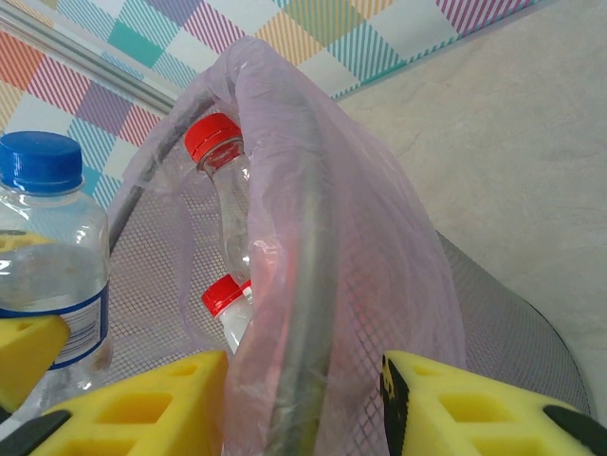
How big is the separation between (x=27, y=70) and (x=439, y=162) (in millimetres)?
772

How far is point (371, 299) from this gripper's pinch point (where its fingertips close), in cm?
2.4

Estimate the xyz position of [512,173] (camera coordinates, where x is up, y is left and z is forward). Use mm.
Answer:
(53, -203, 352)

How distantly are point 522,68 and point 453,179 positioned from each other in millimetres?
132

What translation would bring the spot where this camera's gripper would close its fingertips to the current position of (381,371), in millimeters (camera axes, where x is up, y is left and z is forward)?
(-1, -19, 0)

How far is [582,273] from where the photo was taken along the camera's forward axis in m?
0.280

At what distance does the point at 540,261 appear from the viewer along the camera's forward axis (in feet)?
1.002

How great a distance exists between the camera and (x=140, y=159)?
25.0 cm

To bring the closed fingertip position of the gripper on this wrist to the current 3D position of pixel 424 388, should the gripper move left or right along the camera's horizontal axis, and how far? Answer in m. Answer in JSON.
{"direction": "right", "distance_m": 0.022}

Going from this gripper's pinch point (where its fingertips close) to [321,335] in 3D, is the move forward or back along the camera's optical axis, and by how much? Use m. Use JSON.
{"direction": "back", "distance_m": 0.019}

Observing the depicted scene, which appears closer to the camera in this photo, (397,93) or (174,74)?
(397,93)

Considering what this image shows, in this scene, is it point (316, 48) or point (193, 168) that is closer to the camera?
point (193, 168)

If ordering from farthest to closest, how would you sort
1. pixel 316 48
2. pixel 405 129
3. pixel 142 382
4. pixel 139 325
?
pixel 316 48
pixel 405 129
pixel 139 325
pixel 142 382

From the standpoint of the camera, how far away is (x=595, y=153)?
0.304 meters

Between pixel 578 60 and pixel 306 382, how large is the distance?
1.373 feet

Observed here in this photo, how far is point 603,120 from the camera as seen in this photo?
30.8 centimetres

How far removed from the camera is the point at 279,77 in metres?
0.112

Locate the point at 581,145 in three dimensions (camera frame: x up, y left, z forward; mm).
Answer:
(71, -240, 313)

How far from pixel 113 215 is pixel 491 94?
393 mm

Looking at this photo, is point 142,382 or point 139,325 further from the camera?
point 139,325

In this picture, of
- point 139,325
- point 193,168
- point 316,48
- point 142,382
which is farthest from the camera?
point 316,48

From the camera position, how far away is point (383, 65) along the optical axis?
57.9 centimetres

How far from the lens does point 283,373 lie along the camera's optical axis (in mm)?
72

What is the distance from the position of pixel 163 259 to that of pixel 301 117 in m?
0.218

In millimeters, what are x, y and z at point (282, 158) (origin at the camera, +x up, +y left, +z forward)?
(17, 4, 87)

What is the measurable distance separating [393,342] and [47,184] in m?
0.153

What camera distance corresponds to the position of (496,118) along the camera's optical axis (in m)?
0.387
